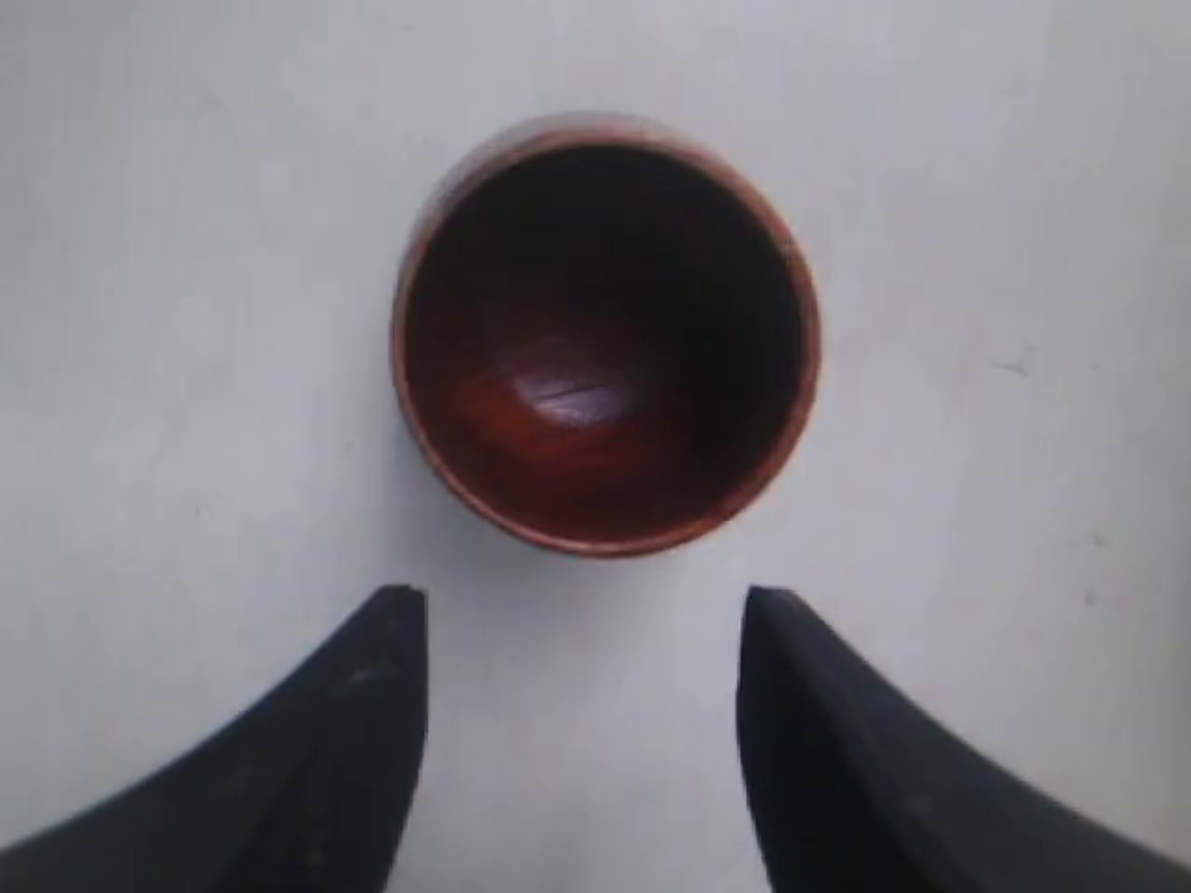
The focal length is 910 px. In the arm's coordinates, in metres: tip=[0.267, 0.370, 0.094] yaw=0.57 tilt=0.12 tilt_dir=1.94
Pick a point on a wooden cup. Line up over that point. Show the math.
Wooden cup: pixel (605, 343)
Going straight down, the gripper lands at: (581, 548)
Offset right in the picture ~ 0.007 m
Offset up in the picture ~ 0.025 m
Picture right, in the arm's axes = (cos(yaw), sin(yaw)) = (cos(0.57), sin(0.57)) = (0.842, 0.540)
Picture up, in the arm's axes = (-sin(yaw), cos(yaw)) = (-0.540, 0.842)
Move = offset right * picture right + offset up * picture up = 0.007 * (0.842, 0.540) + 0.025 * (-0.540, 0.842) = (-0.008, 0.025) m
Target = tip + move = (0.267, 0.370) + (-0.008, 0.025) = (0.259, 0.395) m
Distance to move = sqrt((-0.008)**2 + 0.025**2) = 0.026 m
Already lined up (within 0.02 m)? 0.026 >= 0.02, so no
